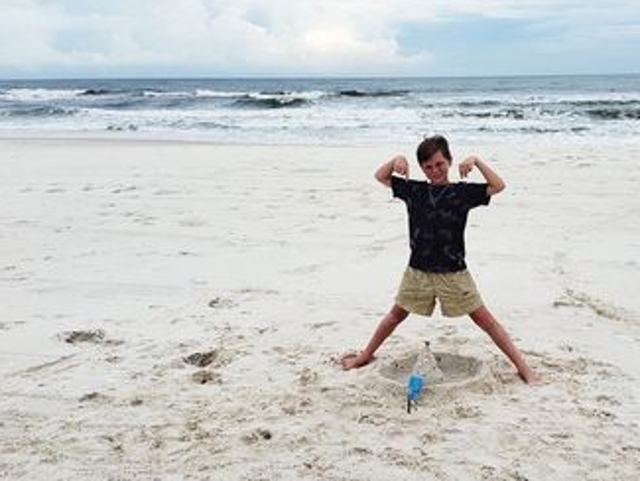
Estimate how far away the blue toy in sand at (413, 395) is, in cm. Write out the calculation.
Edges: (418, 373), (409, 413)
Physical size ≈ 20.3 cm
Apparent size = √((418 - 409)² + (413 - 373)²) = 41 px
Focal length ≈ 800 px
Depth = focal length × physical size / apparent size = 800 × 20.3 / 41 = 396.1 cm
